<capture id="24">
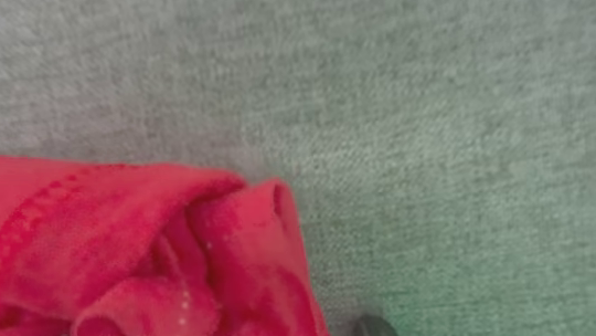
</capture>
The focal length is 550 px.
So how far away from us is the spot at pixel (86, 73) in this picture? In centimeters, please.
9.0
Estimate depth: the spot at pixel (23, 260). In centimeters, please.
7.6
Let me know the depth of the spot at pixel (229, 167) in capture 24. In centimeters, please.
8.9
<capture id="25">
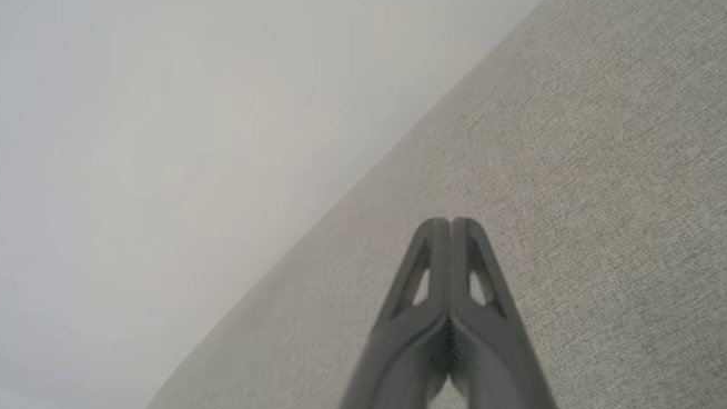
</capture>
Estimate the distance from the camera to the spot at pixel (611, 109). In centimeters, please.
23.7
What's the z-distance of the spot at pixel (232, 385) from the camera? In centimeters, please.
46.8
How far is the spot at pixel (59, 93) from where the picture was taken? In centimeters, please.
52.1
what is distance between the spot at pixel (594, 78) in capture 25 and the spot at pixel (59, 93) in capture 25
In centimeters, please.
47.1
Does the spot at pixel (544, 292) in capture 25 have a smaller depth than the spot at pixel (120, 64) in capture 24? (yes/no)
no
